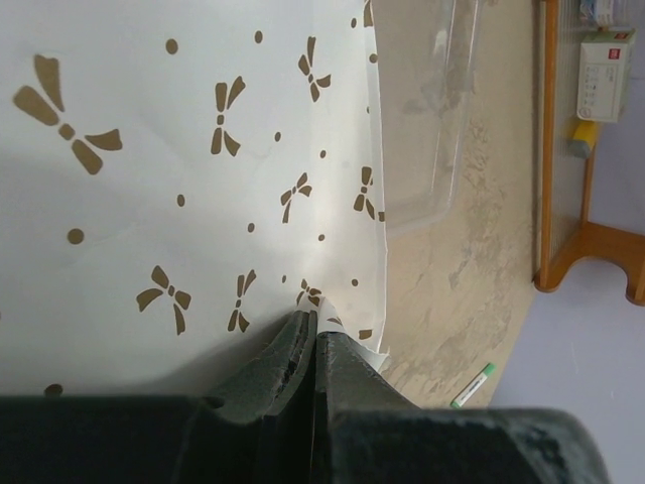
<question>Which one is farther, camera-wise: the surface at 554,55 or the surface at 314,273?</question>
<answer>The more distant is the surface at 554,55.</answer>
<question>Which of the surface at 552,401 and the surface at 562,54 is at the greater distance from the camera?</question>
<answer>It's the surface at 552,401.</answer>
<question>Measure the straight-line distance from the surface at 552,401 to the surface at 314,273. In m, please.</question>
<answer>Close to 0.796 m.</answer>
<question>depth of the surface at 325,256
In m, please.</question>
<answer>It's about 0.143 m away.</answer>
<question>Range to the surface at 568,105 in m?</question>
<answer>About 0.588 m.</answer>
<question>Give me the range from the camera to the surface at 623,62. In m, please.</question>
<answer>0.522 m, roughly.</answer>
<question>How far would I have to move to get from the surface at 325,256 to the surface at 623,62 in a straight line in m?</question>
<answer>Roughly 0.580 m in a straight line.</answer>
